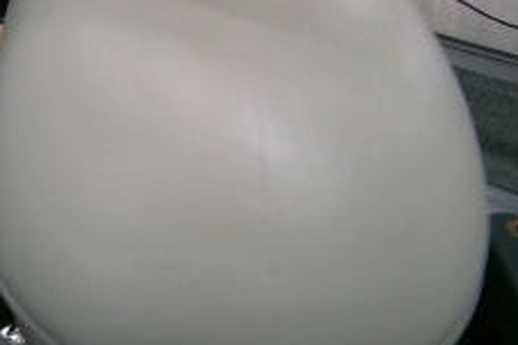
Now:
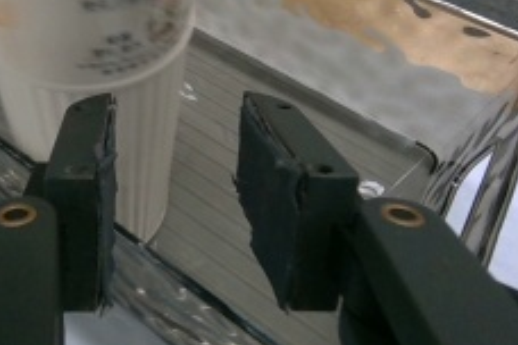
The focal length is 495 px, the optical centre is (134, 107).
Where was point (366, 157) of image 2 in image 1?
out of view
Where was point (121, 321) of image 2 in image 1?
out of view
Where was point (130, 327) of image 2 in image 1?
out of view
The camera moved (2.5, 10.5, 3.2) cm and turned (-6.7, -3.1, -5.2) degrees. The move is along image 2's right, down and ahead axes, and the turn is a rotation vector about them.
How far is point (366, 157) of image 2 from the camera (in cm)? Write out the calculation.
Same point in image 1: out of view, so can't triangulate
Depth ~ 23.7 cm
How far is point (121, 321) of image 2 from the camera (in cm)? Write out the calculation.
Same point in image 1: out of view, so can't triangulate
Depth ~ 19.0 cm
